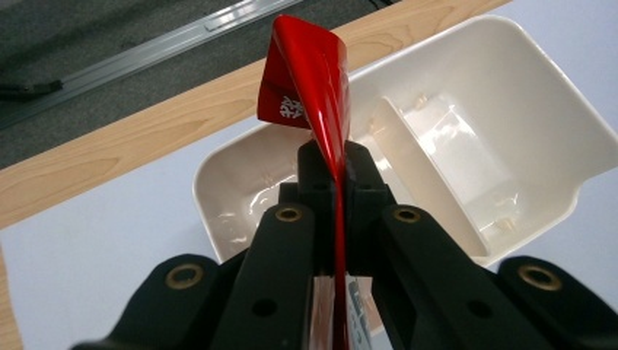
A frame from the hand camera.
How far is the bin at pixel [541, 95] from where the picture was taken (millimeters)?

It's about 211 mm away.

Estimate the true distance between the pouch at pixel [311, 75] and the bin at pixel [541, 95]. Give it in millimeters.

I get 193 mm.

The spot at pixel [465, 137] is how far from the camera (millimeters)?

279 mm, roughly.

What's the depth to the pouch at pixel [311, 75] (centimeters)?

Around 10 cm.

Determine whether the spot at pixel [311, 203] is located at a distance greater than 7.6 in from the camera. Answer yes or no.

no

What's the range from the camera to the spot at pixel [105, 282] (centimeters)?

Roughly 26 cm.

